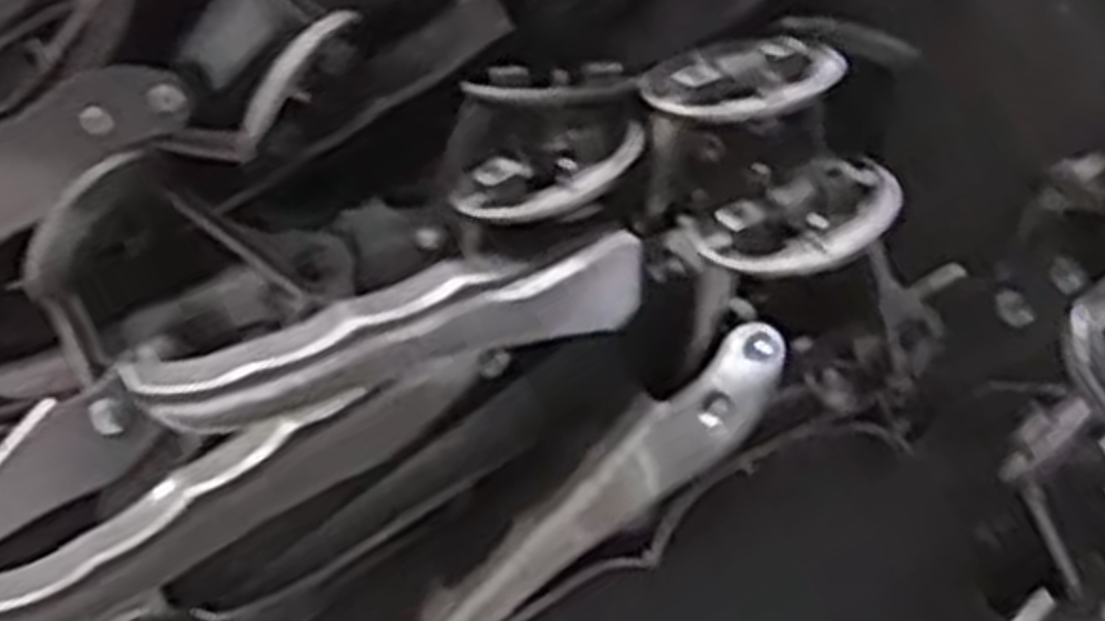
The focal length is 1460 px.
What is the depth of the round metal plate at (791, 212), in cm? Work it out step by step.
Opposite edges: (704, 262), (895, 176)
Real span ≈ 4.6 cm
Apparent span = sqrt((895 - 704)^2 + (262 - 176)^2) = 209 px
Distance from the camera = focal length * real span / apparent span = 1460 * 4.6 / 209 = 32.1 cm
